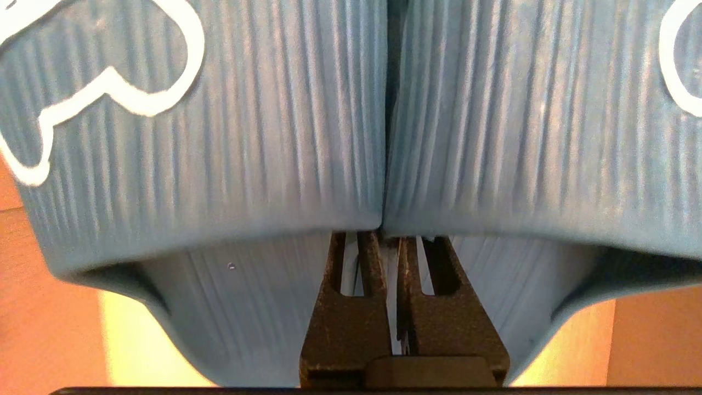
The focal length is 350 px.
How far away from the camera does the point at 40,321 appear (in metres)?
0.238

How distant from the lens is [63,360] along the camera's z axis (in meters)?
0.252

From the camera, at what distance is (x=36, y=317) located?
0.773 feet
